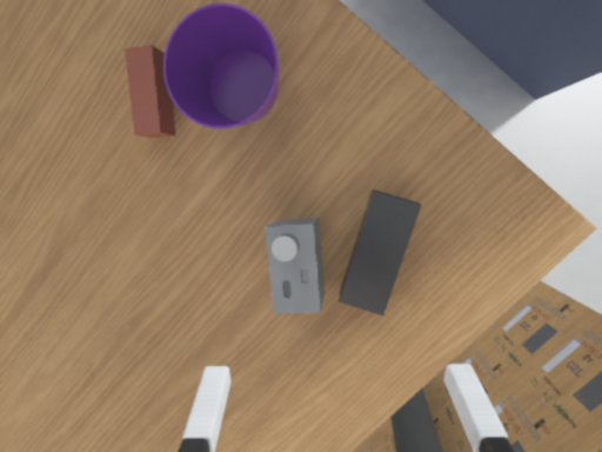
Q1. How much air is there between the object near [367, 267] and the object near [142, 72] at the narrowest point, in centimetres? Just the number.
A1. 20.0

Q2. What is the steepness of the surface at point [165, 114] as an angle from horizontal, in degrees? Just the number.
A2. 89

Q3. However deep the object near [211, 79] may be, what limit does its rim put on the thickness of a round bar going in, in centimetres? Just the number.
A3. 8.9

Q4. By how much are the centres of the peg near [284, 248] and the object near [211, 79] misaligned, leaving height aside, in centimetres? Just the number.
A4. 15.1

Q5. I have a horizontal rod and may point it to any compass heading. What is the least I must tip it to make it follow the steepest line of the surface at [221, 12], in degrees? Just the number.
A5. 78

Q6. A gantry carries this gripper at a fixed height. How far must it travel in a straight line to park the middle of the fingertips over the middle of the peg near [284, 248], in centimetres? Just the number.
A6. 5.4

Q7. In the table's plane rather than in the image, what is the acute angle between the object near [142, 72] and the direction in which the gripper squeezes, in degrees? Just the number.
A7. 88

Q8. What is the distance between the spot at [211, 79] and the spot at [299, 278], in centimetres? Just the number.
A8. 20.6

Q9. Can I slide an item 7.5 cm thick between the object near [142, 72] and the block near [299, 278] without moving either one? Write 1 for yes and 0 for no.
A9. 1

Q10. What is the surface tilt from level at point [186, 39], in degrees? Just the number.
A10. 79

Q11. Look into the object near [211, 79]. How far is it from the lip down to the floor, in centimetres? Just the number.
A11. 6.2

